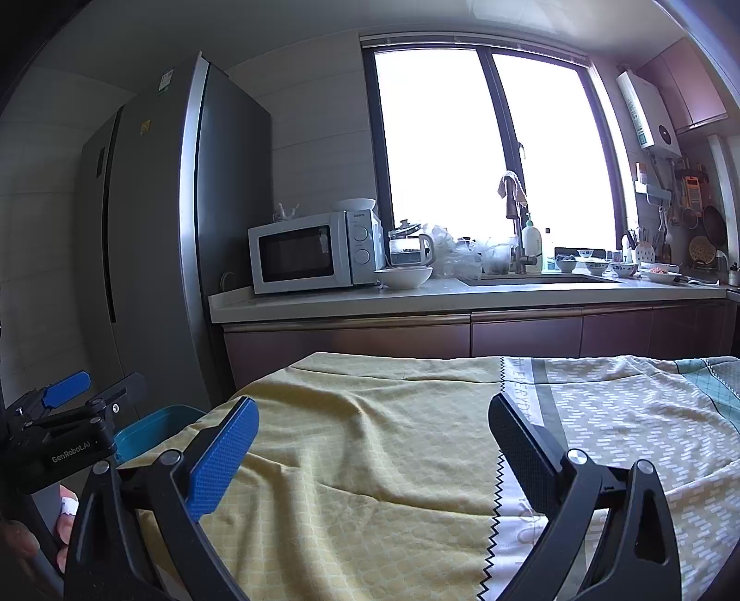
(1) In this picture, how far from the camera is pixel (435, 159)? No need to be exact.
Solution: approx. 1209 mm
(2) Pixel (319, 341) vs pixel (463, 138): is the first one nearer the camera? Answer yes or no.
Solution: yes
(3) Would you say pixel (348, 162) lies more than 2000 mm from where the camera is? Answer yes or no.
Solution: no
(4) Could you estimate how far pixel (476, 154) is from the camera? No need to be exact.
Solution: approx. 1171 mm
(5) Give the depth of pixel (385, 204) relative to the camera. No need to be exact.
Solution: approx. 1257 mm
(6) Depth to pixel (436, 93), please. No need to be exact.
Solution: approx. 1111 mm
